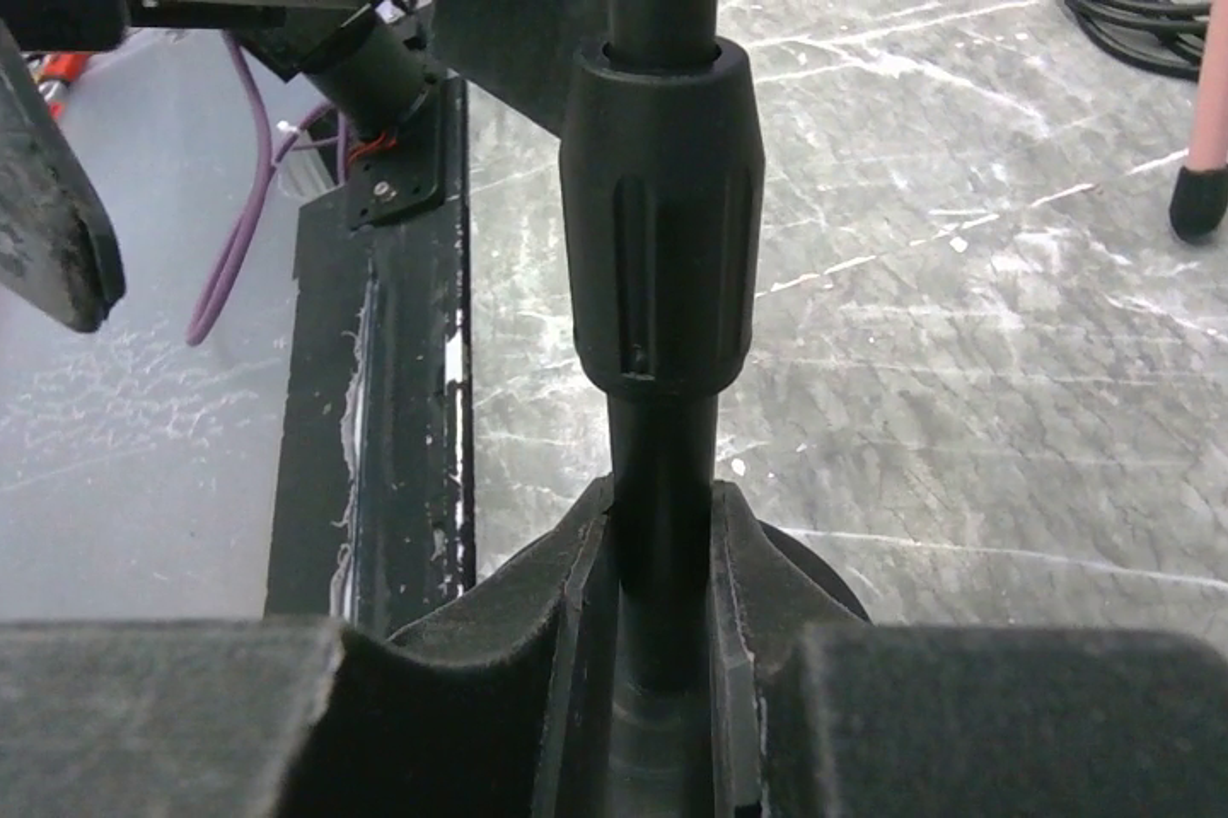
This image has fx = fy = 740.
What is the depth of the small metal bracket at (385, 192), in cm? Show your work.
Actual size ≈ 8.6 cm
Edge pixels: (351, 226), (446, 134)
Size in pixels = sqrt((446 - 351)^2 + (226 - 134)^2) = 132 px
Depth = focal length * actual size / size in pixels = 740 * 8.6 / 132 = 48.2 cm
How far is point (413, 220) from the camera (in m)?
0.464
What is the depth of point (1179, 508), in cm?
26.3
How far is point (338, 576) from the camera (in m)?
0.366
